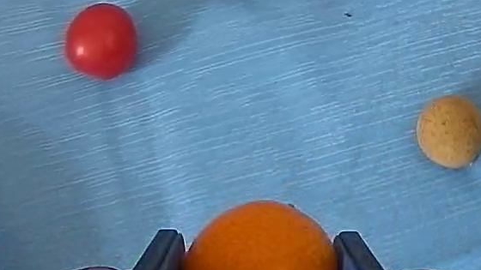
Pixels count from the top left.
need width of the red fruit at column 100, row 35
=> Approx. 3.0 centimeters.
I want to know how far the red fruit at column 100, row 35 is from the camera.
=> Approx. 24.8 centimeters.
